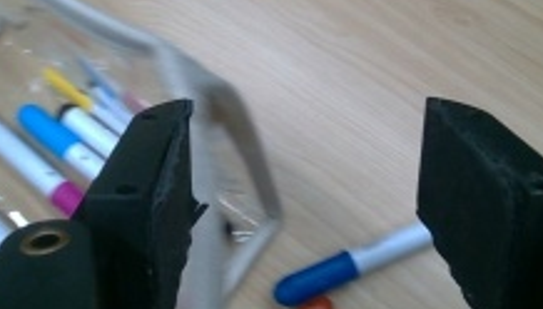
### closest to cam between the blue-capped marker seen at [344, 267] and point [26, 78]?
the blue-capped marker seen at [344, 267]

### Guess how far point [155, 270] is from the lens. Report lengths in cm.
7.4 cm

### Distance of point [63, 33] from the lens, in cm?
37.1 cm

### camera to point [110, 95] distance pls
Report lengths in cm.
35.2 cm

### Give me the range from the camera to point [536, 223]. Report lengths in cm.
7.1 cm

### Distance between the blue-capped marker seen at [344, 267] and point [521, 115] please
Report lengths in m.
0.161 m

